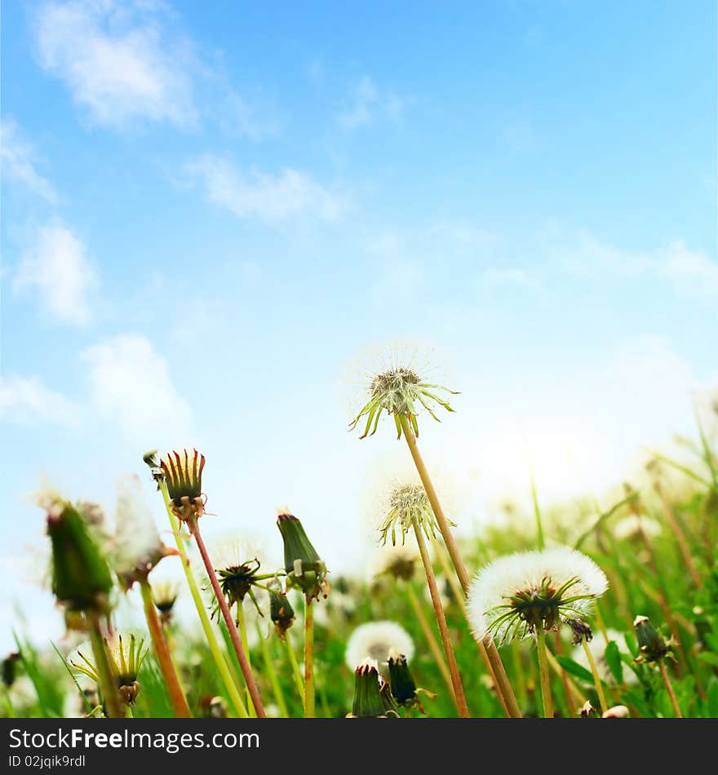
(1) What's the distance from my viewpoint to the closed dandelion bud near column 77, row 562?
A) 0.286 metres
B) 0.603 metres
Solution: A
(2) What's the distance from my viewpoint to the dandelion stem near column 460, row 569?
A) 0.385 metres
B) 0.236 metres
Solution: A
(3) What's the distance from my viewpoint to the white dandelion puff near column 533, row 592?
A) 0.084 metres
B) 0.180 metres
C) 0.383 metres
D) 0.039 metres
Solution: C
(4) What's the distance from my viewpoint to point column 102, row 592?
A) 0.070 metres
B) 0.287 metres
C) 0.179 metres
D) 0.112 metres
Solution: B
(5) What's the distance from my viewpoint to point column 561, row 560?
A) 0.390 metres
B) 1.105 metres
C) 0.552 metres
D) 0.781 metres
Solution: A
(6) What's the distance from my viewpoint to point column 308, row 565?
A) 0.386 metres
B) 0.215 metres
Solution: A
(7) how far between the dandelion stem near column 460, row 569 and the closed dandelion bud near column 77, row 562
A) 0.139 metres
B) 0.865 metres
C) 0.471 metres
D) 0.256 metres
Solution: A
